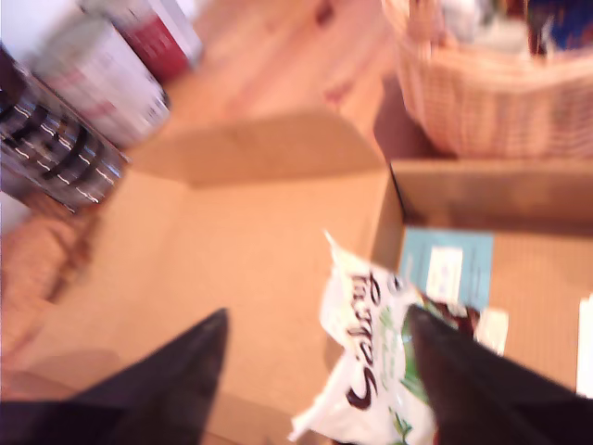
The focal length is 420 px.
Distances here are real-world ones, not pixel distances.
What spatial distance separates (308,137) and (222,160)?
9.1 cm

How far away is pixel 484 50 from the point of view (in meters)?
0.286

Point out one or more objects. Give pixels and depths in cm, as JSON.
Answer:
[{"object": "white-green Galaxy bag", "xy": [372, 370], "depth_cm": 20.1}, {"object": "cardboard box", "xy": [233, 250], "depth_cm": 32.1}, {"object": "woven basket", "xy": [482, 101], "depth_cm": 25.3}]

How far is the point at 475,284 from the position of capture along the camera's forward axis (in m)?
0.294

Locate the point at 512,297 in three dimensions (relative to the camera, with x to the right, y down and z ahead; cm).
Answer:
(14.0, 4.7, 28.2)

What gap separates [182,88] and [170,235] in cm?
26.6

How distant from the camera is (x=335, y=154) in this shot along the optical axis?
11.54 inches

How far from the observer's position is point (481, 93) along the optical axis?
9.75 inches

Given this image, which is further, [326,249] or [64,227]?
[64,227]

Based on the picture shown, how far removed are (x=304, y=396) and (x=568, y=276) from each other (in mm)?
189

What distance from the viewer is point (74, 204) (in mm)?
474

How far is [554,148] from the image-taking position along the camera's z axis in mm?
258

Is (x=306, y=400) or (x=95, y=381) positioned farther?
(x=95, y=381)

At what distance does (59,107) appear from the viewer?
1.444 feet

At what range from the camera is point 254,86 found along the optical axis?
0.498 metres

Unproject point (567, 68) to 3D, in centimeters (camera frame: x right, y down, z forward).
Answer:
(13.8, -8.3, 21.8)

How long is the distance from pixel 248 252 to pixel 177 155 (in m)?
0.127

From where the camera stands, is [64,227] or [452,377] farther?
[64,227]
